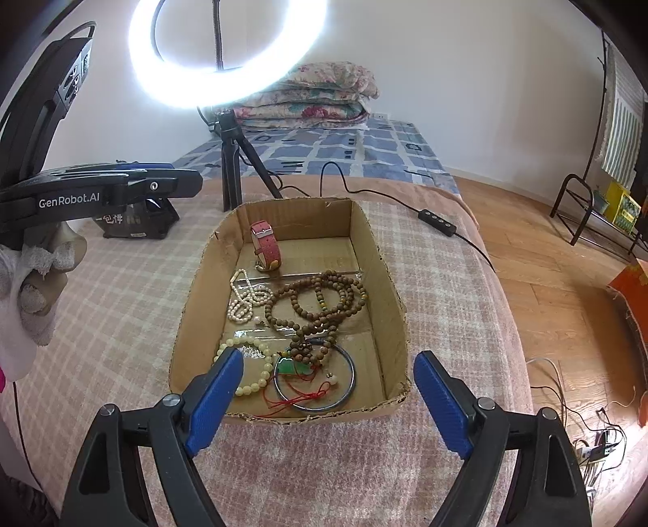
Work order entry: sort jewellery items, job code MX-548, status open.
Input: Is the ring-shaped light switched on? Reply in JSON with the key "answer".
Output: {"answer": "yes"}
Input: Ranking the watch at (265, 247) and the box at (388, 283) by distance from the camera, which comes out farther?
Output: the watch
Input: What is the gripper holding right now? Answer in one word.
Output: Nothing
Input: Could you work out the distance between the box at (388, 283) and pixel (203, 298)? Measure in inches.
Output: 6.8 inches
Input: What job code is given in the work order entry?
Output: The job code is MX-548.
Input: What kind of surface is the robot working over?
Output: It is working over a bed or similar surface covered with a checked cloth.
